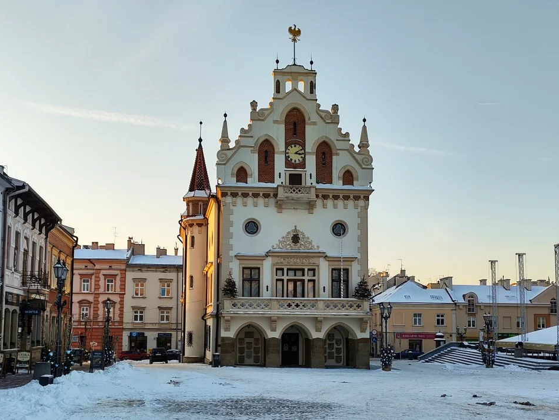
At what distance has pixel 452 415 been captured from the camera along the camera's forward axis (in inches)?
737

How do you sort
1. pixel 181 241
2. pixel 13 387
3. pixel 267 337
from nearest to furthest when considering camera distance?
pixel 13 387
pixel 267 337
pixel 181 241

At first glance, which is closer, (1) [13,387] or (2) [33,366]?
(1) [13,387]

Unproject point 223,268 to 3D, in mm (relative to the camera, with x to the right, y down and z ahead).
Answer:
(-3257, 3403, 44167)

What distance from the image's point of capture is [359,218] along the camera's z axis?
45.2 m

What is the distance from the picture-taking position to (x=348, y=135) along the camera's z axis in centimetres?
4638

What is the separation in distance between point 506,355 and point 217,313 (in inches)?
826

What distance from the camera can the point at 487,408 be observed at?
20.3 metres

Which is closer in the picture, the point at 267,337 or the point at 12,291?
the point at 12,291

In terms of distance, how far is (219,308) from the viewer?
44619mm

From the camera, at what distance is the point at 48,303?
43.6 metres

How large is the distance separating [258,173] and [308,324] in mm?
9533

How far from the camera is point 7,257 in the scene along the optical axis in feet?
113

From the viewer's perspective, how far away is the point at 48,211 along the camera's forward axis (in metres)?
41.1

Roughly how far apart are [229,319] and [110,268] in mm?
36953

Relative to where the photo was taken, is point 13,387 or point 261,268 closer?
point 13,387

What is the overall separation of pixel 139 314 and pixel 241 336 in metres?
34.3

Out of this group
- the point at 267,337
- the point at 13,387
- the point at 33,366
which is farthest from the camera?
the point at 267,337

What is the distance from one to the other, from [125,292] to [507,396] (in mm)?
57864

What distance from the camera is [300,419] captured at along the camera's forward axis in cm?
1782

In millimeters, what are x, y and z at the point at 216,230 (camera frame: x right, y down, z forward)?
(-3887, 1274, 46323)

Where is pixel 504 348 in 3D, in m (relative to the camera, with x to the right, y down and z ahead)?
(18.25, 11.20, 60.06)

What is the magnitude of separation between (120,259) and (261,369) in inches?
1579
